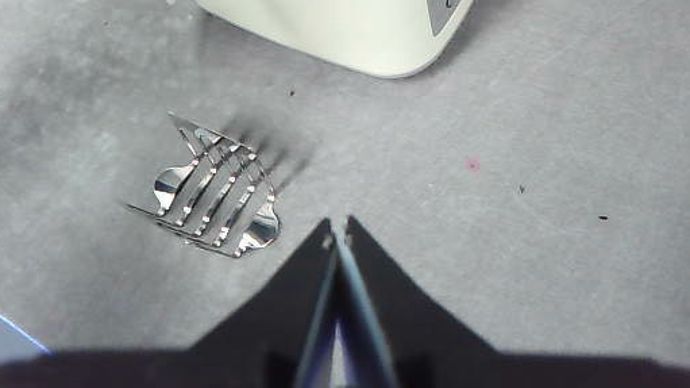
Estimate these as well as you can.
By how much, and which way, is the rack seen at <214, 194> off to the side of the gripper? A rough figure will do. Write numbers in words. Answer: ten centimetres left
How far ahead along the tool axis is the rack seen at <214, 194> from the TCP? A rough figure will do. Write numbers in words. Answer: thirty-one centimetres
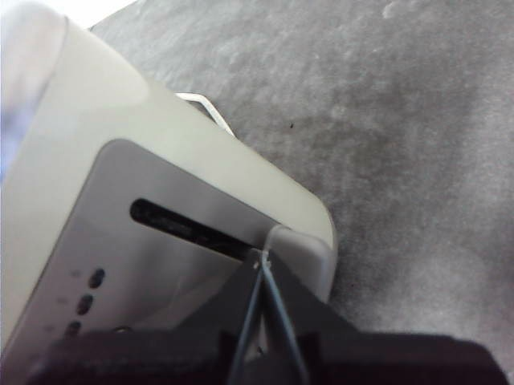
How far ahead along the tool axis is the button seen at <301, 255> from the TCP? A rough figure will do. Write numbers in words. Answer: four centimetres
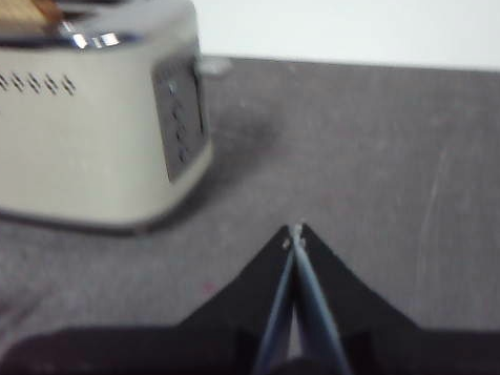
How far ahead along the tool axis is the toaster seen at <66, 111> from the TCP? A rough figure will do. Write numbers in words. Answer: twenty-two centimetres
